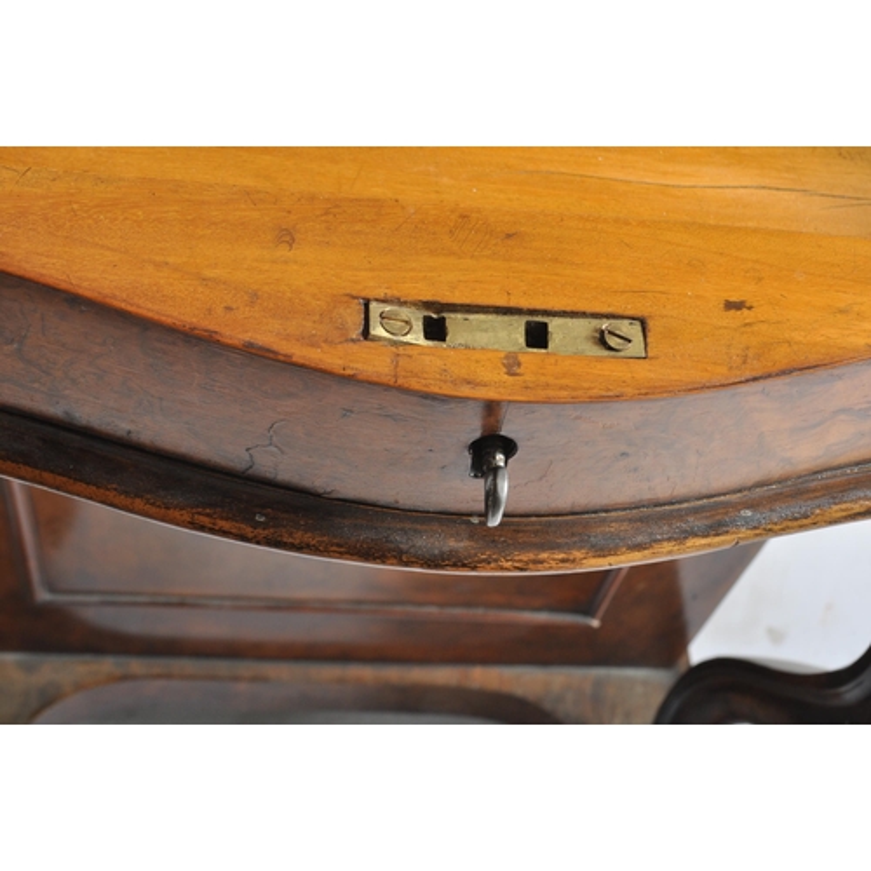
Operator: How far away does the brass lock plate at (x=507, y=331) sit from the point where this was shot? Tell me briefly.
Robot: From the lens, the brass lock plate at (x=507, y=331) is about 17.0 inches away.
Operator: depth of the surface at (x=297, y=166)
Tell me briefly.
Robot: From the lens, the surface at (x=297, y=166) is about 18.6 inches away.
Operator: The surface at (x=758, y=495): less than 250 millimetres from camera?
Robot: No
